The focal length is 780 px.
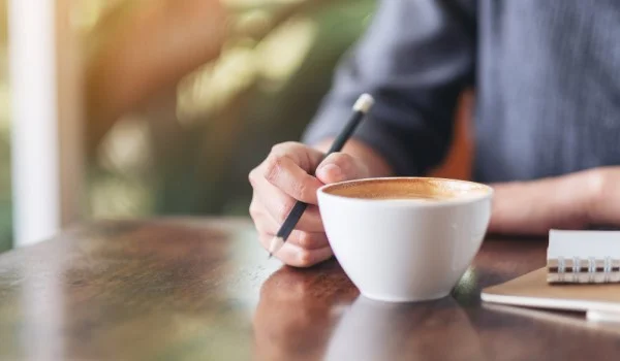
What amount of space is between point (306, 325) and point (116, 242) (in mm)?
403

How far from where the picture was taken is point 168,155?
2.26 meters

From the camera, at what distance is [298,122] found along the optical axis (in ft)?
7.12

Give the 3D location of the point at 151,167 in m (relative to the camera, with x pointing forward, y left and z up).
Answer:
(2.27, 0.46, 0.04)

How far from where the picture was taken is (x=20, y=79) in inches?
86.2

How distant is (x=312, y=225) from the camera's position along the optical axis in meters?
0.75

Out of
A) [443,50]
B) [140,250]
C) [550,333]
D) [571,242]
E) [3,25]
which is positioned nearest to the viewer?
[550,333]

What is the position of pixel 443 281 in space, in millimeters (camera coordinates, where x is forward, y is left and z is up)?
(637, -109, -82)

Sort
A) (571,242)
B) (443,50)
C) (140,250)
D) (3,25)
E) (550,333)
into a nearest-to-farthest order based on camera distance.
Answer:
(550,333)
(571,242)
(140,250)
(443,50)
(3,25)

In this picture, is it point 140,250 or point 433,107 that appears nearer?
point 140,250

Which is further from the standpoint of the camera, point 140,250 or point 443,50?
point 443,50

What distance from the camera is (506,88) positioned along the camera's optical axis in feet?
4.22

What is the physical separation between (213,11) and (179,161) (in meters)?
0.44

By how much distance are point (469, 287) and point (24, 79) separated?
5.96 feet

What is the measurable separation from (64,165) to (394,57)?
4.33 ft

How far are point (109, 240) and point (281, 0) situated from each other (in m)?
1.36

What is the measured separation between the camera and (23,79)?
219 cm

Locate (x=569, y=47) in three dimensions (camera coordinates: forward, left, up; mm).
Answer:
(1192, -398, 203)

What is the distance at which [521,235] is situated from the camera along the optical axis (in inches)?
37.2

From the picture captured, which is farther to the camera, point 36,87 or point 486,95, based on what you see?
point 36,87

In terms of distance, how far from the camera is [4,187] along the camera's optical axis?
2.25 metres

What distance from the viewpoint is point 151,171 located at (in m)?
2.28

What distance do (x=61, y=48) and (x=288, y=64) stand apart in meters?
0.66
